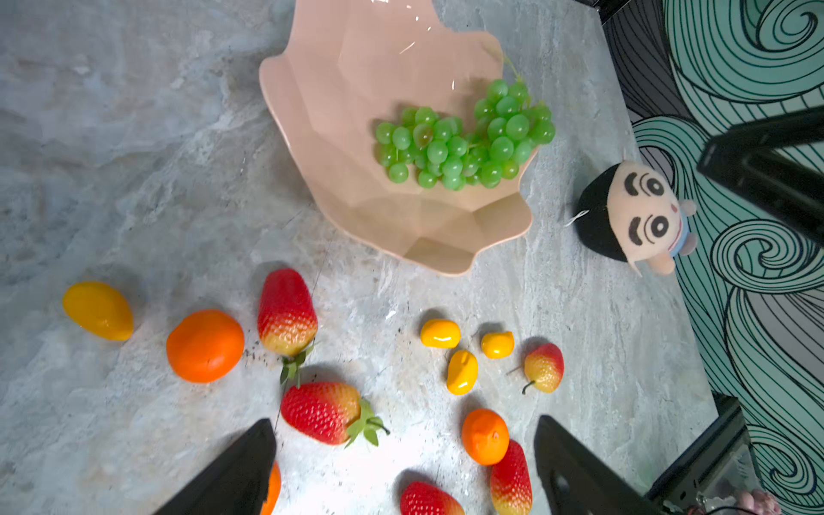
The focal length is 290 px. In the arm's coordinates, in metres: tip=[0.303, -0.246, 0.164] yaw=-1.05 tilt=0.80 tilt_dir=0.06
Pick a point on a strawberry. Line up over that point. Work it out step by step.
Strawberry: pixel (510, 487)
Going straight down, the gripper lands at: (324, 373)
Error right in the image ≈ 0.163 m
Error up in the image ≈ -0.094 m
Image right, in the arm's axes = (cos(yaw), sin(yaw)) = (cos(-1.05), sin(-1.05)) = (0.498, -0.867)
Image up, in the arm's axes = (-sin(yaw), cos(yaw)) = (0.867, 0.498)
Move = error right · image right + error up · image up = 0.163 · (0.498, -0.867) + (-0.094) · (0.867, 0.498) = (0.000, -0.188) m
Goal = tip + move = (0.303, -0.246) + (0.000, -0.188) = (0.303, -0.434) m
Distance to move = √(0.000² + (-0.188)²) = 0.188 m
Lined up to begin with (within 0.02 m)? 0.188 ≥ 0.02, so no
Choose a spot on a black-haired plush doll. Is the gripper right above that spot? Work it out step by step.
Black-haired plush doll: pixel (633, 228)
Going straight down, the gripper lands at: (324, 373)
Error right in the image ≈ 0.326 m
Error up in the image ≈ 0.140 m
Image right, in the arm's axes = (cos(yaw), sin(yaw)) = (cos(-1.05), sin(-1.05)) = (0.498, -0.867)
Image up, in the arm's axes = (-sin(yaw), cos(yaw)) = (0.867, 0.498)
Move = error right · image right + error up · image up = 0.326 · (0.498, -0.867) + 0.140 · (0.867, 0.498) = (0.284, -0.213) m
Goal = tip + move = (0.303, -0.246) + (0.284, -0.213) = (0.587, -0.459) m
Distance to move = √(0.284² + (-0.213)²) = 0.355 m
Lined up (within 0.02 m)? 0.355 ≥ 0.02, so no
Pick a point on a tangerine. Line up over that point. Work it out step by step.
Tangerine: pixel (485, 435)
Going straight down, the gripper lands at: (324, 373)
Error right in the image ≈ 0.136 m
Error up in the image ≈ -0.053 m
Image right, in the arm's axes = (cos(yaw), sin(yaw)) = (cos(-1.05), sin(-1.05)) = (0.498, -0.867)
Image up, in the arm's axes = (-sin(yaw), cos(yaw)) = (0.867, 0.498)
Move = error right · image right + error up · image up = 0.136 · (0.498, -0.867) + (-0.053) · (0.867, 0.498) = (0.022, -0.144) m
Goal = tip + move = (0.303, -0.246) + (0.022, -0.144) = (0.325, -0.390) m
Distance to move = √(0.022² + (-0.144)²) = 0.146 m
Lined up to begin with (within 0.02 m)? 0.146 ≥ 0.02, so no
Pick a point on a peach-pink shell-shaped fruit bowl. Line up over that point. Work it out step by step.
Peach-pink shell-shaped fruit bowl: pixel (373, 58)
Going straight down, the gripper lands at: (324, 373)
Error right in the image ≈ 0.023 m
Error up in the image ≈ 0.269 m
Image right, in the arm's axes = (cos(yaw), sin(yaw)) = (cos(-1.05), sin(-1.05)) = (0.498, -0.867)
Image up, in the arm's axes = (-sin(yaw), cos(yaw)) = (0.867, 0.498)
Move = error right · image right + error up · image up = 0.023 · (0.498, -0.867) + 0.269 · (0.867, 0.498) = (0.245, 0.114) m
Goal = tip + move = (0.303, -0.246) + (0.245, 0.114) = (0.548, -0.132) m
Distance to move = √(0.245² + 0.114²) = 0.270 m
Lined up to begin with (within 0.02 m)? 0.270 ≥ 0.02, so no
